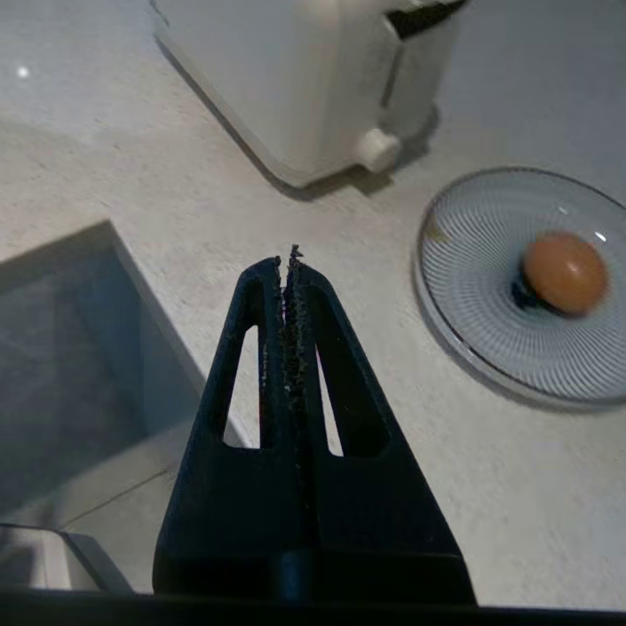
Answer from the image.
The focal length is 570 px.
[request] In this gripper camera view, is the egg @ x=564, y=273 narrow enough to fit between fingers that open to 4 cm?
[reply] no
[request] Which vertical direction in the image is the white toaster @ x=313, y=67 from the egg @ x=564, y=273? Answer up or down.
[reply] up
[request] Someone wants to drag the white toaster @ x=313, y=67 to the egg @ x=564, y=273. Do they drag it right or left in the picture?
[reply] right
